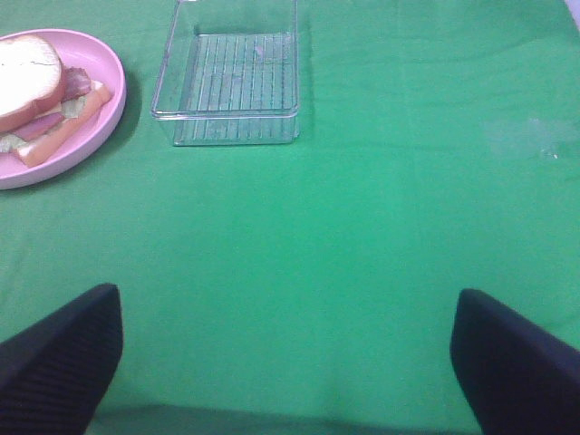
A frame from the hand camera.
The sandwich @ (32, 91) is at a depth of 41.8 centimeters.
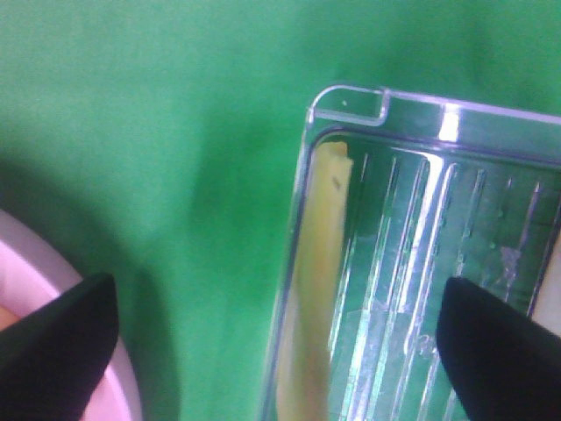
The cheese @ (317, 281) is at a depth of 10.2 centimeters.
